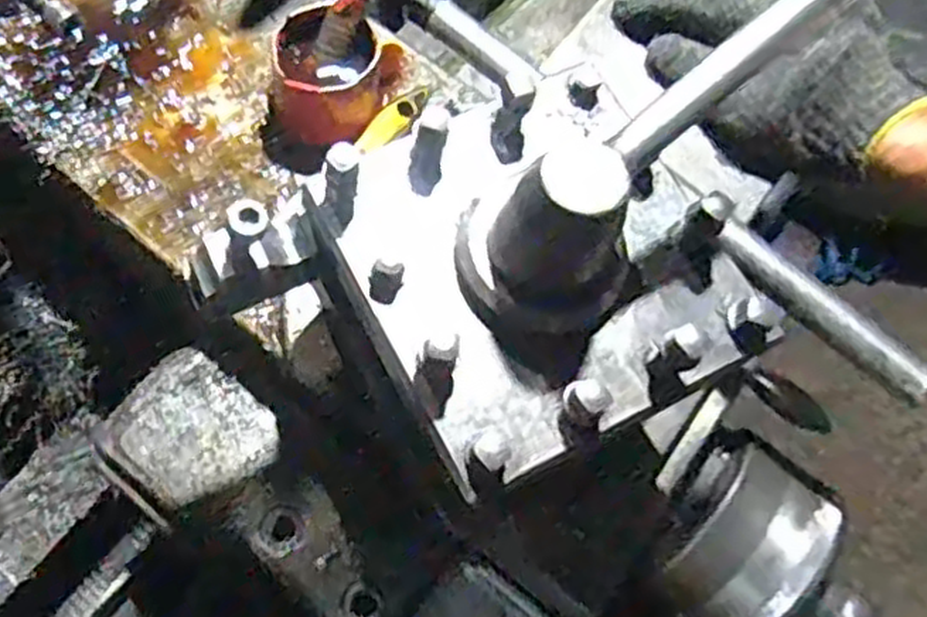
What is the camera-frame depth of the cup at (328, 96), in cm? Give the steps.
Edge pixels: (323, 4), (323, 148)
Actual size parallel to the image plane ≈ 8.5 cm
Apparent size = 148 − 4 = 144 px
Focal length ≈ 870 px
Distance from the camera = focal length × actual size / apparent size = 870 × 8.5 / 144 = 51.4 cm
